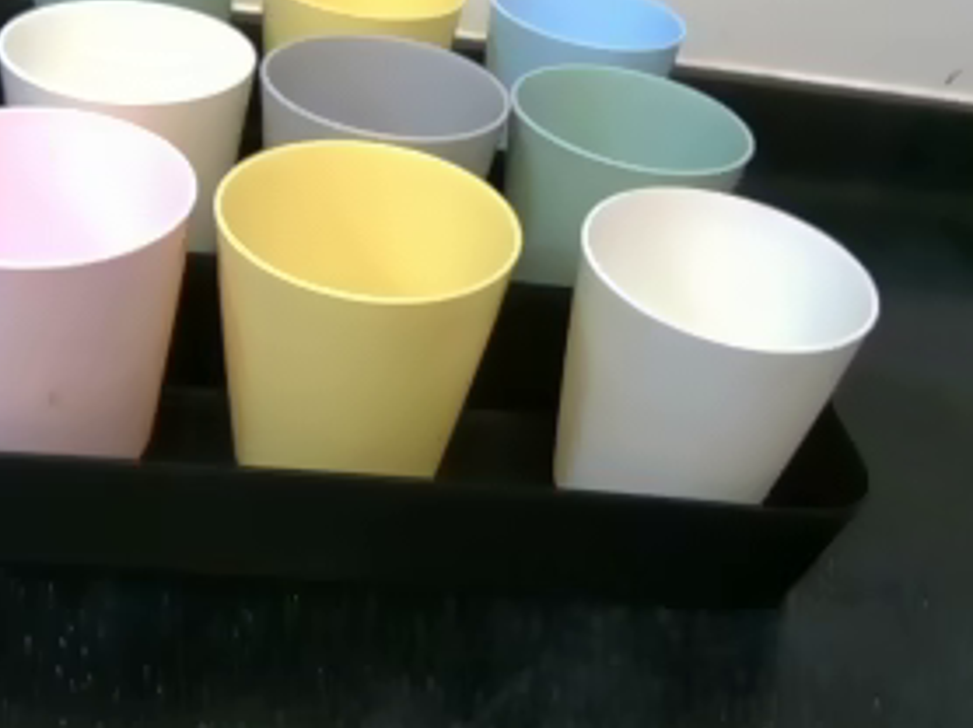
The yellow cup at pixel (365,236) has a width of 6.2 cm.
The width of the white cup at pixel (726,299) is 6.3 cm.
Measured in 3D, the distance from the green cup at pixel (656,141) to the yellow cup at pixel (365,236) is 12.4 cm.
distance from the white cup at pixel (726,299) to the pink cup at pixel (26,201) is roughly 18.6 cm
